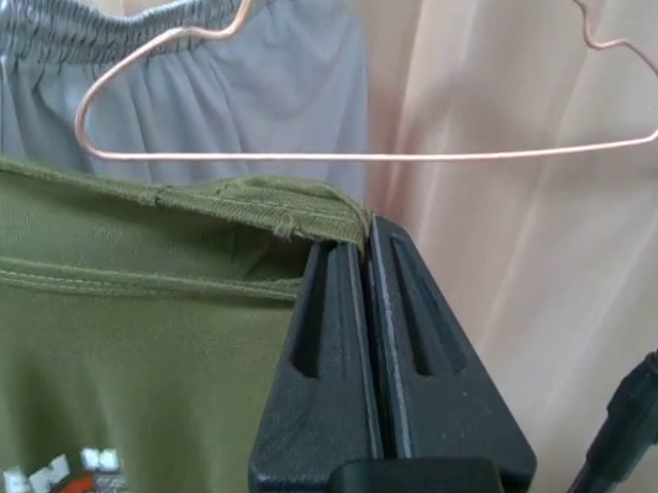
Along the camera's viewing axis, the surface at (x=642, y=80) is 16 in out.
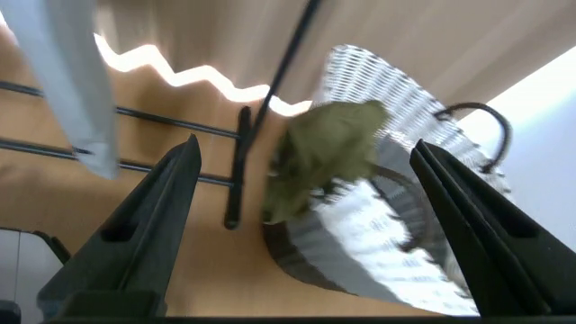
Along the camera's viewing axis, the surface at (x=127, y=136) is 28 in out.
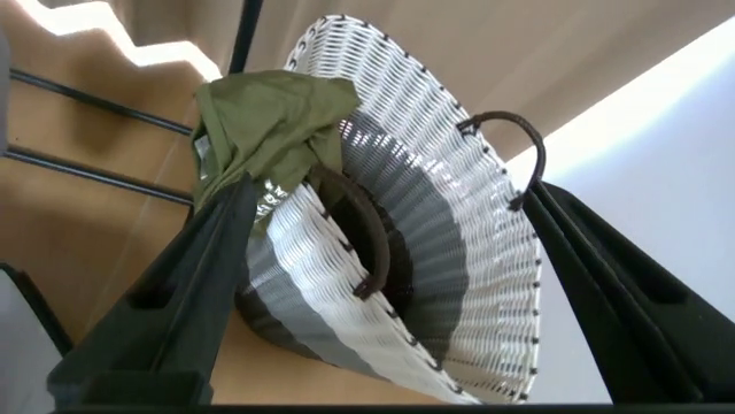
Along the camera's viewing axis, the surface at (x=61, y=47) is 26 in out.
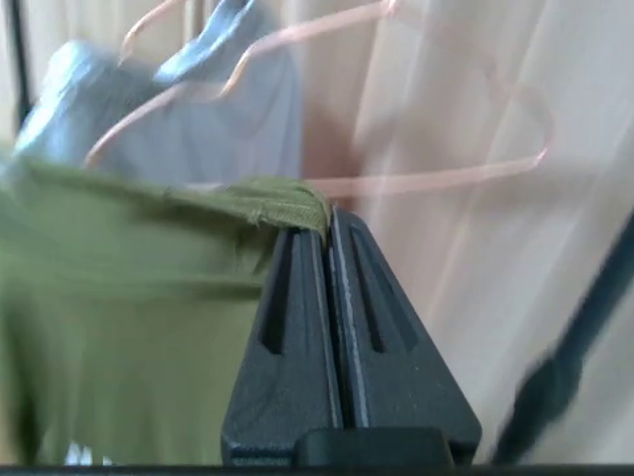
Along the camera's viewing axis, the surface at (x=161, y=49) is 24 in out.
